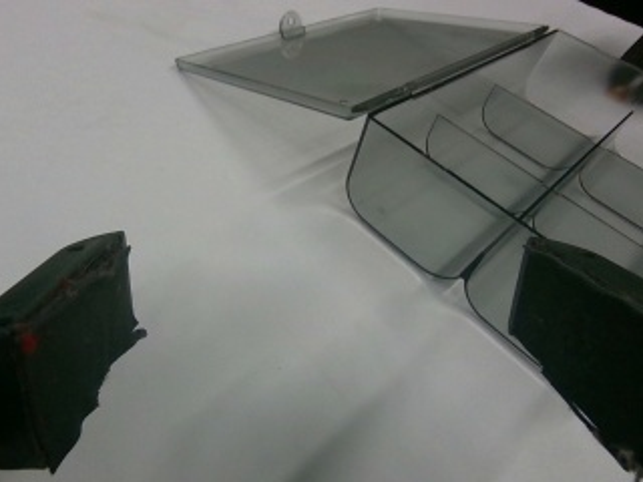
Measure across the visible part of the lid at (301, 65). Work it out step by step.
Physical span ~ 15.5 cm
Endpoints: (188, 71), (491, 57)
Span in pixels = sqrt((491 - 188)**2 + (71 - 57)**2) = 303 px
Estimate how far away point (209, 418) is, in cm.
12.5
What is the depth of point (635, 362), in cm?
6.6
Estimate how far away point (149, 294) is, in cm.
14.8
